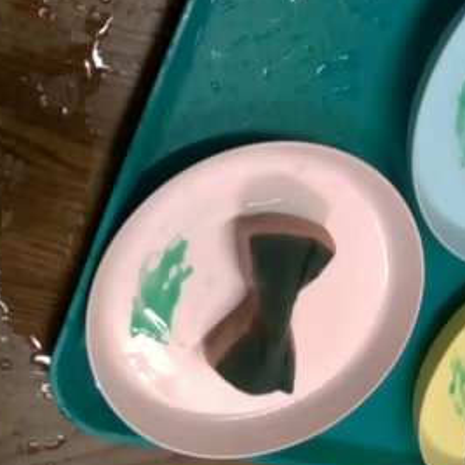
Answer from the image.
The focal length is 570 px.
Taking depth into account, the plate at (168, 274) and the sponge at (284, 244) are 6.3cm apart.
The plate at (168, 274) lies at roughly 29.4cm from the camera.
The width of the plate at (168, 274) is 18.5cm.
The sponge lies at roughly 27.3cm from the camera.
